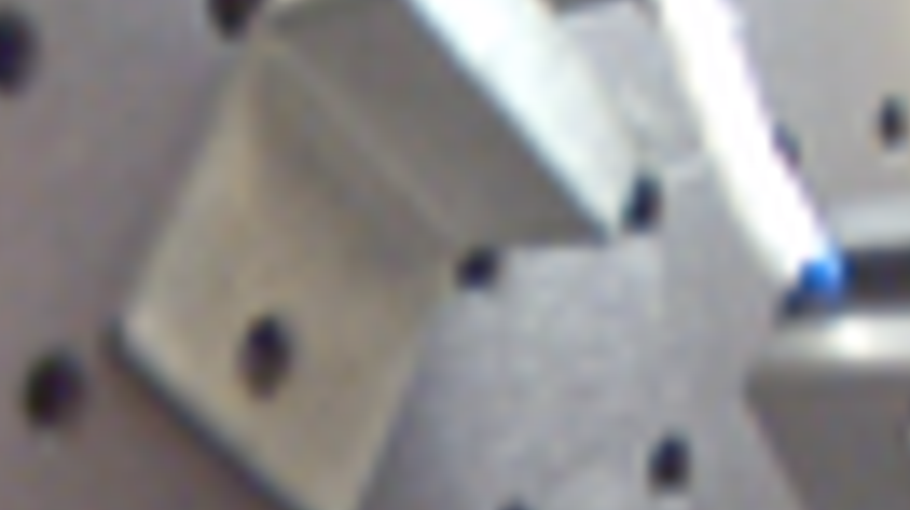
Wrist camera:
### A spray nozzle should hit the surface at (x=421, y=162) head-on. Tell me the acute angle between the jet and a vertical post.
90°.

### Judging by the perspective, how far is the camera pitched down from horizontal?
55°.

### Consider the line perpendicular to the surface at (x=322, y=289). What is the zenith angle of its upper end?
0°.

